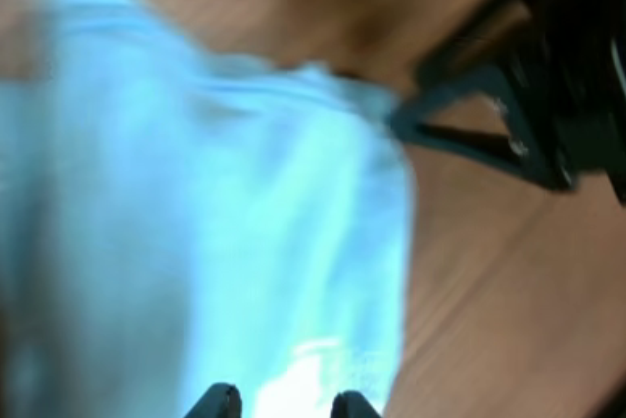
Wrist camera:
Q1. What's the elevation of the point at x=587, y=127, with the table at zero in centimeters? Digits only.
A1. 12.7

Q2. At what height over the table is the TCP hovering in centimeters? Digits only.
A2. 17.2

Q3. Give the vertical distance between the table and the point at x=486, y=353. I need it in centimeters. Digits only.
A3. 0.0

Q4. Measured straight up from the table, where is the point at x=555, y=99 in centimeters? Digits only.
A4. 11.9

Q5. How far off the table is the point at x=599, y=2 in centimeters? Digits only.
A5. 12.6

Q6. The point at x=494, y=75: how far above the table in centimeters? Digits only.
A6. 10.7

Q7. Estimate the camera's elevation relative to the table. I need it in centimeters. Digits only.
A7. 25.3

